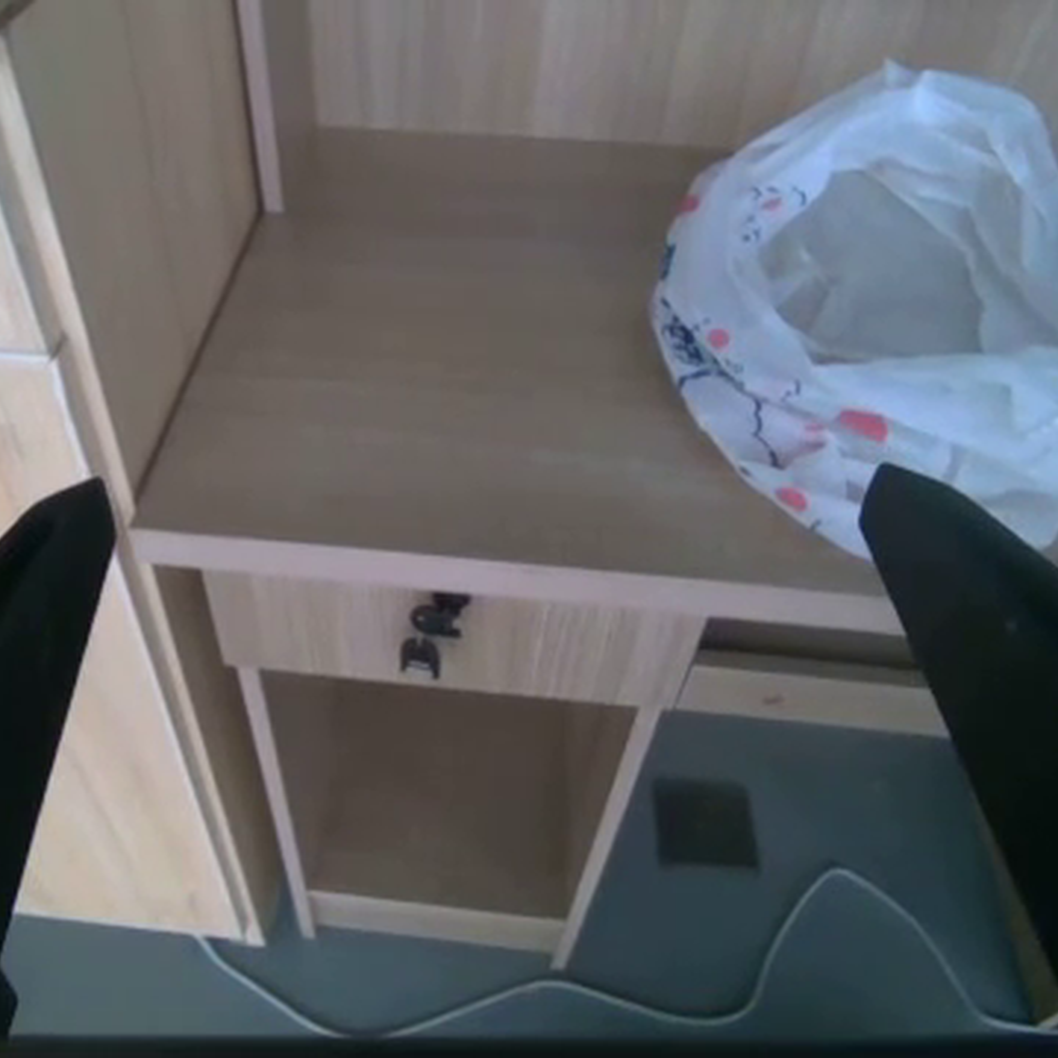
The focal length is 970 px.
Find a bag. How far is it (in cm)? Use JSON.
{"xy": [924, 295], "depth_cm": 61.4}
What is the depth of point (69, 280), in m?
0.41
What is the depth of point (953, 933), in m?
1.01
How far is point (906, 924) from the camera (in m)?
1.02
